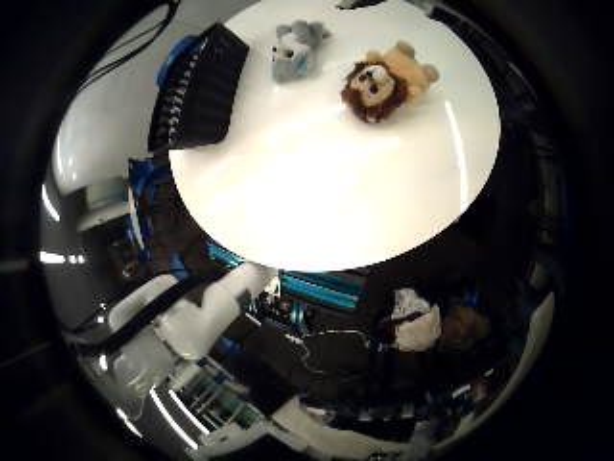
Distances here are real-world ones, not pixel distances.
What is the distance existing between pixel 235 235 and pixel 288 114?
0.323 metres

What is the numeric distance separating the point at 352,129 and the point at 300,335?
30.90 inches

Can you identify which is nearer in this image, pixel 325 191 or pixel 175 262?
pixel 325 191

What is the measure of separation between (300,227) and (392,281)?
1.016m

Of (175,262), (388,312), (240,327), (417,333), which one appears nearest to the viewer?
(417,333)

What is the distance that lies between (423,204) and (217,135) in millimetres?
451

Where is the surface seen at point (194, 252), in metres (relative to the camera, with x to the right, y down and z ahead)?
(-1.890, 0.441, 2.157)

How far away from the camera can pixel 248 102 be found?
25.9cm

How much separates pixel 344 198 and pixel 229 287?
308 mm

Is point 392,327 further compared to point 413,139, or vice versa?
point 392,327

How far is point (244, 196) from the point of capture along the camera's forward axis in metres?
0.331

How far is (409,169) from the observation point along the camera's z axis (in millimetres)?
189

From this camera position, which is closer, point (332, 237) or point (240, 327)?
point (332, 237)

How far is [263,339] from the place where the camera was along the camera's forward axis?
2108mm

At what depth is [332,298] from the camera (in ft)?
1.280

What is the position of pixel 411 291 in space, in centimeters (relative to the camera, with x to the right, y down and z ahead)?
(74.8, 43.9, 80.4)

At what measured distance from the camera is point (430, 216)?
19.2 cm

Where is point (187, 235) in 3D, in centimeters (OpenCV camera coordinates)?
(-212.2, 14.6, 222.1)

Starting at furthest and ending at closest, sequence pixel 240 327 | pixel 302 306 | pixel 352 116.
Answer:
pixel 240 327 > pixel 302 306 > pixel 352 116

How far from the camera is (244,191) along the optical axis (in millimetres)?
326

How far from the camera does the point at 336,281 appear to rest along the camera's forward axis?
1.209ft

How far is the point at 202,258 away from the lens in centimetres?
209.2

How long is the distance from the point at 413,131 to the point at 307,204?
0.226m
